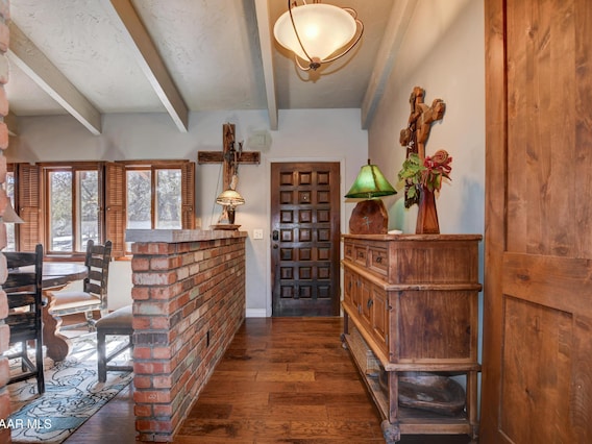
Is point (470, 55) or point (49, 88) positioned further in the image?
point (49, 88)

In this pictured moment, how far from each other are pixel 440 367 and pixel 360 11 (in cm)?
265

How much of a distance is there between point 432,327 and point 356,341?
42.8 inches

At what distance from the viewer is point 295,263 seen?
3581 mm

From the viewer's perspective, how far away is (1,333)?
1.93 ft

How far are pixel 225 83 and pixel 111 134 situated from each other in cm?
172

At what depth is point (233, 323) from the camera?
280 centimetres

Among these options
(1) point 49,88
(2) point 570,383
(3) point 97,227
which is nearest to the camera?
(2) point 570,383

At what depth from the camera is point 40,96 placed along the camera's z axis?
3219 mm

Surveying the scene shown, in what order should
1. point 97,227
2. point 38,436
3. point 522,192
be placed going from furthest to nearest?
point 97,227, point 38,436, point 522,192

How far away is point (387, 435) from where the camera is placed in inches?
52.6

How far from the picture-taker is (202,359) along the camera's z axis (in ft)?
5.94

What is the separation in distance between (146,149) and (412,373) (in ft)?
12.0

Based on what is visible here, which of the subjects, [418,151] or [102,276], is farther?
[102,276]

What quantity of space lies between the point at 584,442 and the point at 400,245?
80 cm

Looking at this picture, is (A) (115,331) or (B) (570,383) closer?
(B) (570,383)

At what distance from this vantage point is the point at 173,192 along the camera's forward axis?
356 centimetres

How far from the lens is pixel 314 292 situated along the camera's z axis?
11.7 feet

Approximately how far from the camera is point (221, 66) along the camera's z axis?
114 inches

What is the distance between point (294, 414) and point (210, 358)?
0.72 metres

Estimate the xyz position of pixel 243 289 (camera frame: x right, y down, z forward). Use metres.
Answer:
(-0.64, 0.81, 3.35)

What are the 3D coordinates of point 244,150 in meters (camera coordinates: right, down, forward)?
(-0.67, -0.91, 3.56)

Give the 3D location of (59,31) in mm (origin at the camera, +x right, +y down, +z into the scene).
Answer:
(-2134, -1716, 2445)
